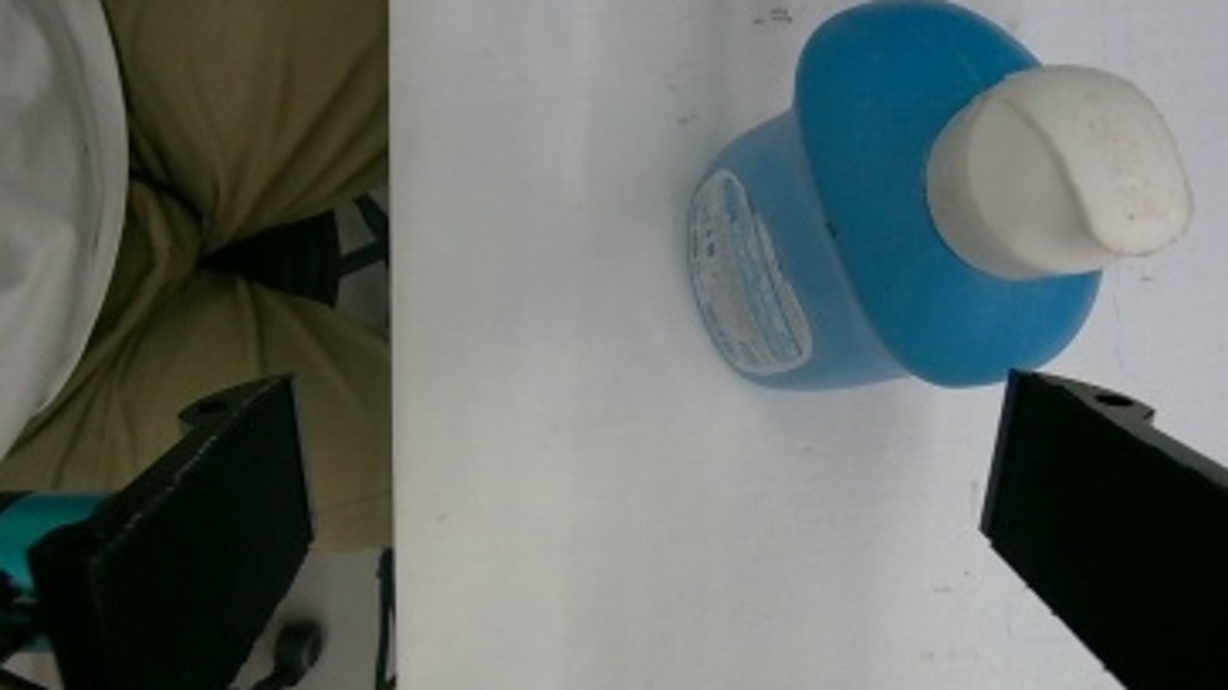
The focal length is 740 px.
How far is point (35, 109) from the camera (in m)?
0.34
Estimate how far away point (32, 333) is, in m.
0.34
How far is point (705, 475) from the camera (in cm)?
29.3
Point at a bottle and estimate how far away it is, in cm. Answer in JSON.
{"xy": [915, 218], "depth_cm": 13.7}
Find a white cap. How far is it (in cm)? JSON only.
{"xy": [1060, 194], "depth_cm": 10.3}
